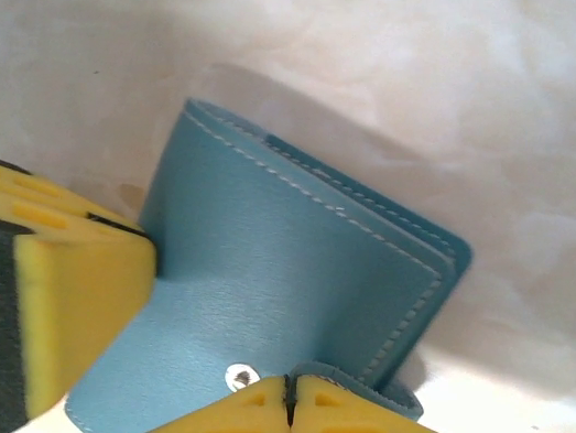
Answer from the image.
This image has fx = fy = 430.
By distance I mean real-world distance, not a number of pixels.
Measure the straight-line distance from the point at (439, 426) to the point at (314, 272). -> 58 mm
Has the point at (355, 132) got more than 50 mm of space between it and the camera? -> yes
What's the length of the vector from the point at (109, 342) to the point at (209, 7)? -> About 87 mm.
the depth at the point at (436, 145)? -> 102 mm.
